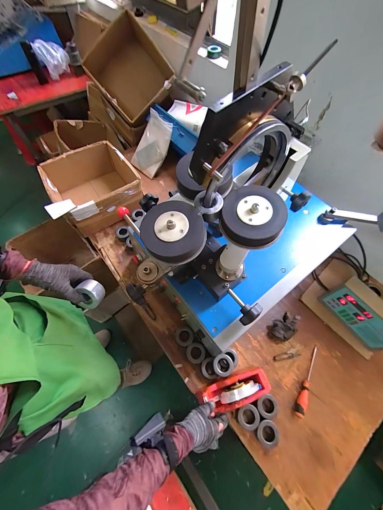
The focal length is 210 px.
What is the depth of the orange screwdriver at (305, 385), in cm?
65.4
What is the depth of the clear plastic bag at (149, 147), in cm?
105.4
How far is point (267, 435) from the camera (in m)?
0.57
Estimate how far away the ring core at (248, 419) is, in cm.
59.9
